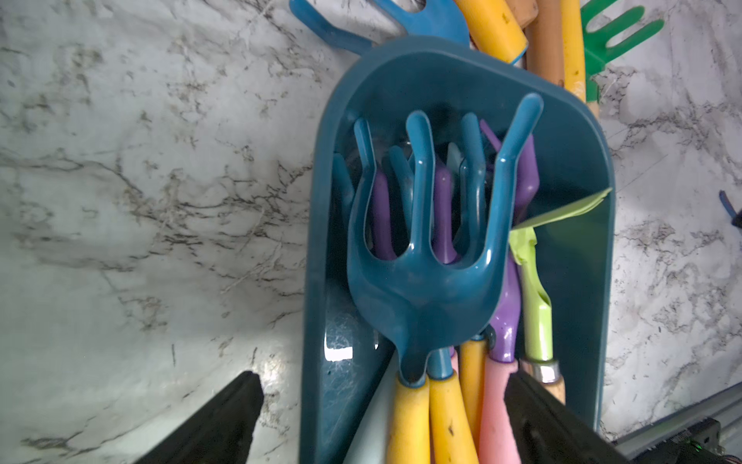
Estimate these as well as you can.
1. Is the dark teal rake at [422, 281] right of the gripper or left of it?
right
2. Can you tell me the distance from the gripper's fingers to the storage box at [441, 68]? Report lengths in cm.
11.6 cm
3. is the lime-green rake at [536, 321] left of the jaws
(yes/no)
no
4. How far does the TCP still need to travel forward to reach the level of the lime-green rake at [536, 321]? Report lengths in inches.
1.5 in
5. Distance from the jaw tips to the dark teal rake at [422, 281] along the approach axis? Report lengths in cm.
3.2 cm
